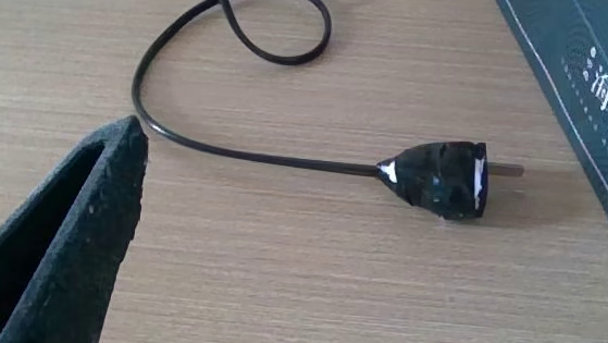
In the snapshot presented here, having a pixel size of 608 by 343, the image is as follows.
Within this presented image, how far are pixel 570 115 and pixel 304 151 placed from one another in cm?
11.8

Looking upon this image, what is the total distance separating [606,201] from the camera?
0.909 feet

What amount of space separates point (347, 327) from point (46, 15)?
9.86 inches

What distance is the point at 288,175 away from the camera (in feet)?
1.007

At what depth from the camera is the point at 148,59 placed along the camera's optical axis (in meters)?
0.359

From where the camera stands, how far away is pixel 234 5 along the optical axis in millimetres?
392

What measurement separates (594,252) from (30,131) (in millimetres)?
255

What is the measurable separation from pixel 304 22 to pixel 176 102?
0.279ft

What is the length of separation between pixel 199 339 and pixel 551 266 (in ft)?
0.446

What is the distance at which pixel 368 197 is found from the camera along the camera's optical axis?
0.296 m

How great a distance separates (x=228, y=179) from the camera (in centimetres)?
30.8

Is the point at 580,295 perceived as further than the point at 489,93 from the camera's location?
No

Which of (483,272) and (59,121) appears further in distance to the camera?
(59,121)

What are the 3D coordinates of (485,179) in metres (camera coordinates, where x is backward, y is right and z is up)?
(-0.277, 0.073, -0.003)

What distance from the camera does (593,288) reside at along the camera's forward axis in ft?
0.845

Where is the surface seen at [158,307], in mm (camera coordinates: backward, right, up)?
(-267, -54, -51)

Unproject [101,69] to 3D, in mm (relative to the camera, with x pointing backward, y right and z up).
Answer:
(-360, -101, 52)

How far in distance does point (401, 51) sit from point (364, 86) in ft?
0.105

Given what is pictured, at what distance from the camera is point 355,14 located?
379mm

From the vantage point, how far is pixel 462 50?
352 millimetres

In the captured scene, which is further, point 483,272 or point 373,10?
point 373,10
